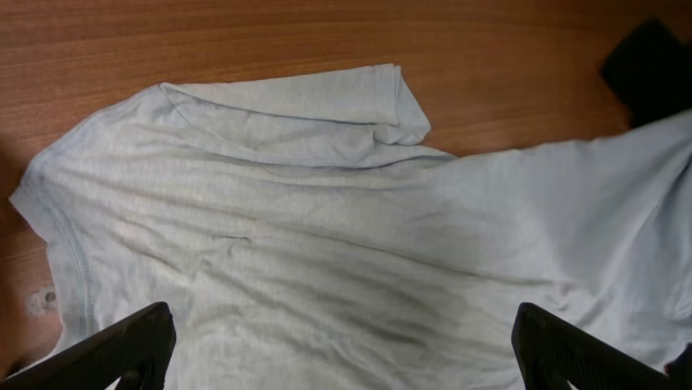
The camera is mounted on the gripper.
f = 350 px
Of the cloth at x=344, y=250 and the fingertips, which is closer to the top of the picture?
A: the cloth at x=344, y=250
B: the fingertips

A

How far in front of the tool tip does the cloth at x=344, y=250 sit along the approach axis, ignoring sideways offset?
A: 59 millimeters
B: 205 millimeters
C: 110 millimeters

B

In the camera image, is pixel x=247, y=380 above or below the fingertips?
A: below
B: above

A

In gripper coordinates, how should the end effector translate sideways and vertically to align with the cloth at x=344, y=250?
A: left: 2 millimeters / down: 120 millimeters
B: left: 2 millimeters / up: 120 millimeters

A

